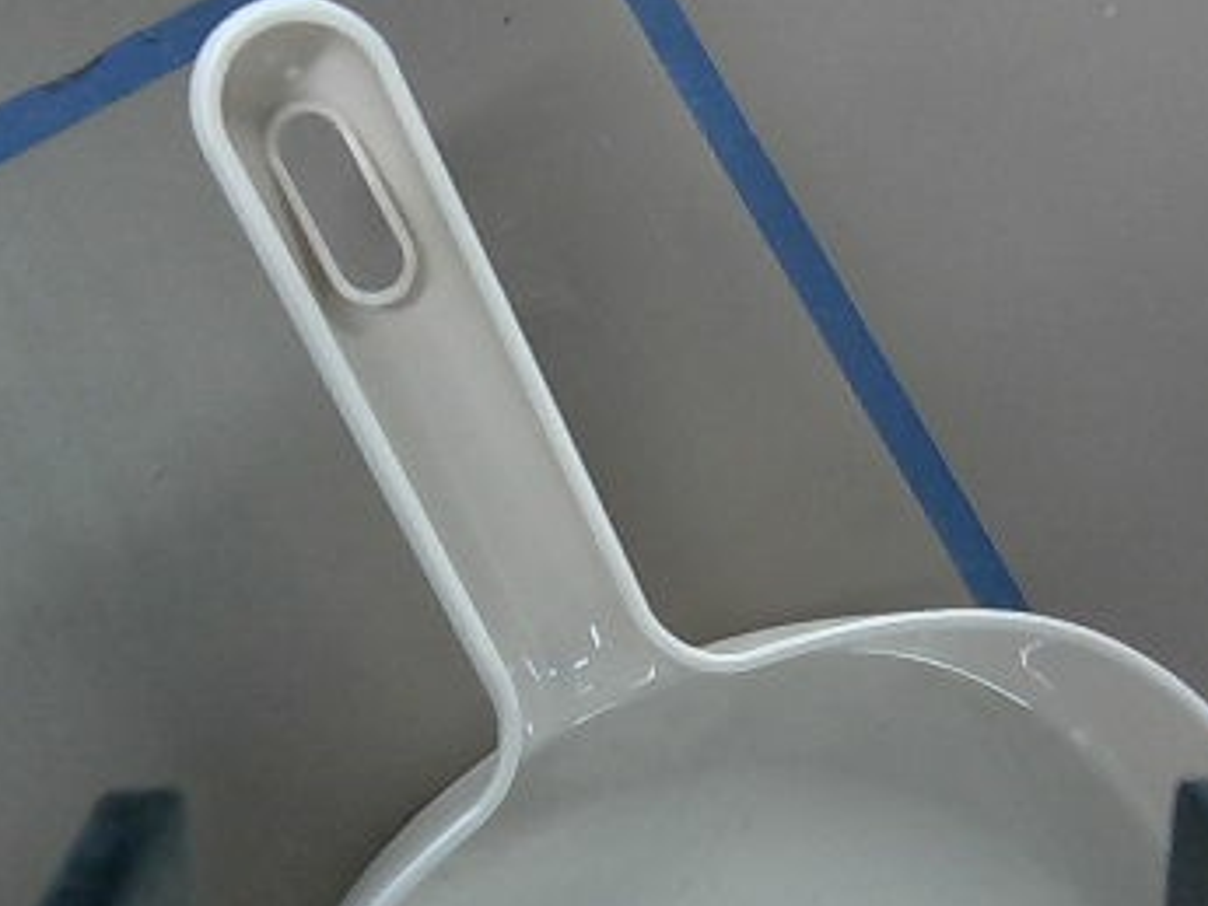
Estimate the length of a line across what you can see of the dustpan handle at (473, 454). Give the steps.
Real span ~ 15.2 cm
Edge pixels: (249, 7), (600, 708)
Apparent span = sqrt((600 - 249)**2 + (708 - 7)**2) = 784 px
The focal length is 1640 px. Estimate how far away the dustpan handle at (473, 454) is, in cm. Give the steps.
Distance = focal length * real span / apparent span = 1640 * 15.2 / 784 = 31.8 cm
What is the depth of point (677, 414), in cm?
34.6
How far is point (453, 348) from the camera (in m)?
0.30
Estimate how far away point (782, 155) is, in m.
0.35
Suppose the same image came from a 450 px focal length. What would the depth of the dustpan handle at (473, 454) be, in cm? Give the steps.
Distance = focal length * real span / apparent span = 450 * 15.2 / 784 = 8.7 cm
